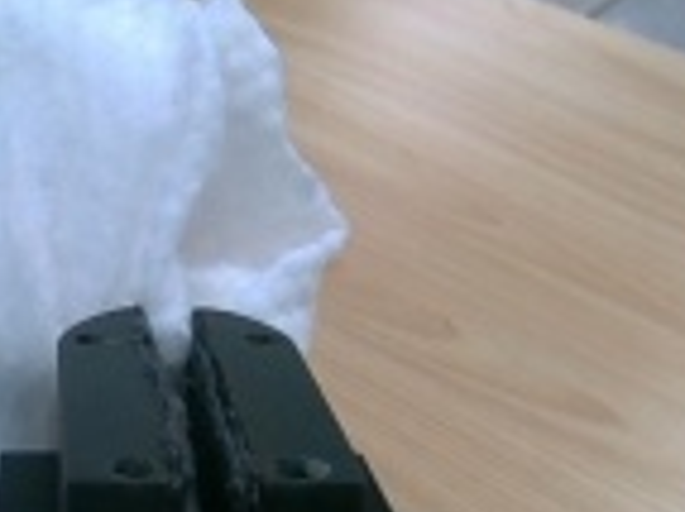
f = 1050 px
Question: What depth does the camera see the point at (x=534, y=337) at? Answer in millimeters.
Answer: ~334 millimeters.

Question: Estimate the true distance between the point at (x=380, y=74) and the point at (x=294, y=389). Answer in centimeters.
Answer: ~37.5 centimeters.

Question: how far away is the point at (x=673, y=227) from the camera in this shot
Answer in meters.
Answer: ~0.399 meters.

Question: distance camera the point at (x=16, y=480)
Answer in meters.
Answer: ~0.081 meters.

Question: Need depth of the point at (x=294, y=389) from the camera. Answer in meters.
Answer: ~0.086 meters.

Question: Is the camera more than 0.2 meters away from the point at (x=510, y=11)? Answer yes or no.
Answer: Yes.

